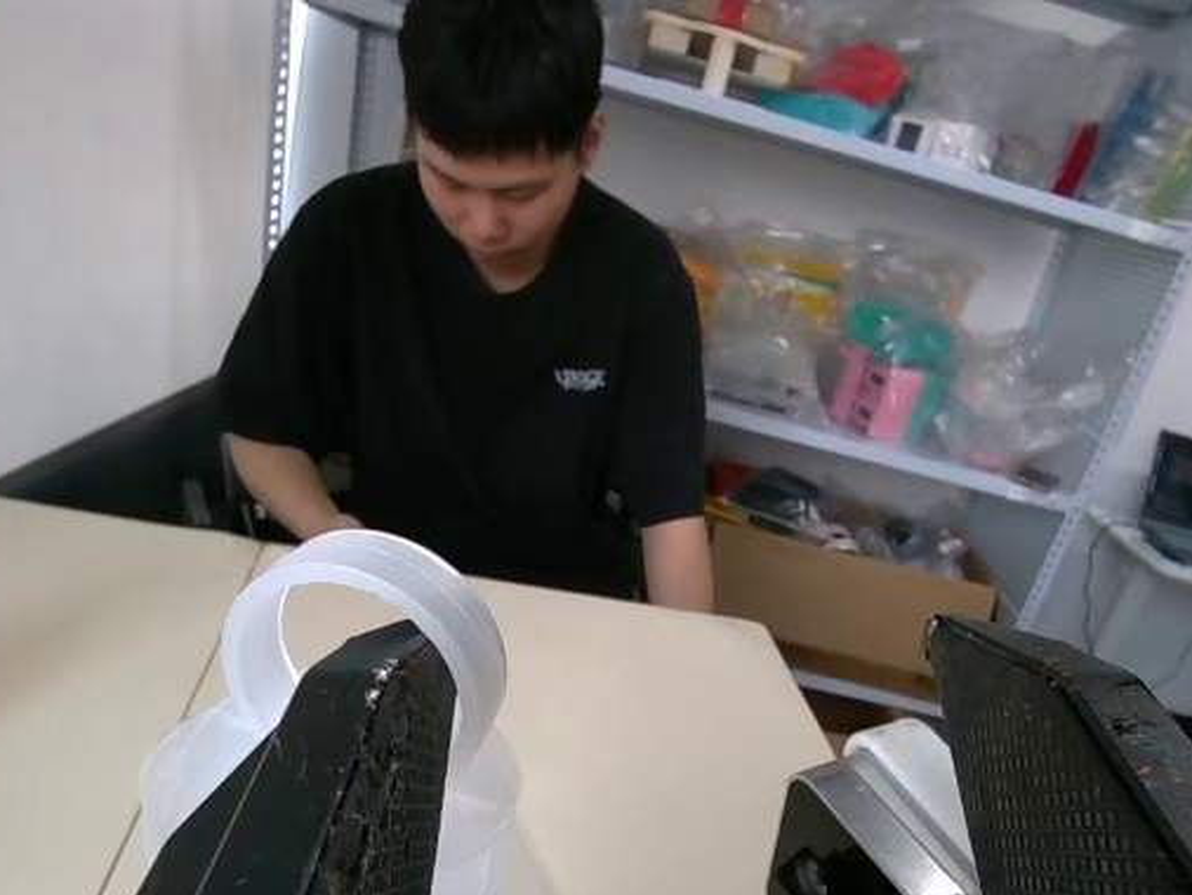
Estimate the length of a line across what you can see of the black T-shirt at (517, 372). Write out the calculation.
Actual size ≈ 48.6 cm
Endpoints: (272, 256), (700, 459)
Size in the image = √((700 − 272)² + (459 − 256)²) = 474 px
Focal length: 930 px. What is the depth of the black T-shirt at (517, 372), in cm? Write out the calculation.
Distance from the camera = focal length × actual size ÷ size in the image = 930 × 48.6 ÷ 474 = 95.4 cm
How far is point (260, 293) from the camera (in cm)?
94.4
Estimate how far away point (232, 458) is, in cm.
98.6
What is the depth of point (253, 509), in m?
1.035
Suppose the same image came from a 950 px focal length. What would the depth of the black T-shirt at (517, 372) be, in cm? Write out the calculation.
Distance from the camera = focal length × actual size ÷ size in the image = 950 × 48.6 ÷ 474 = 97.4 cm
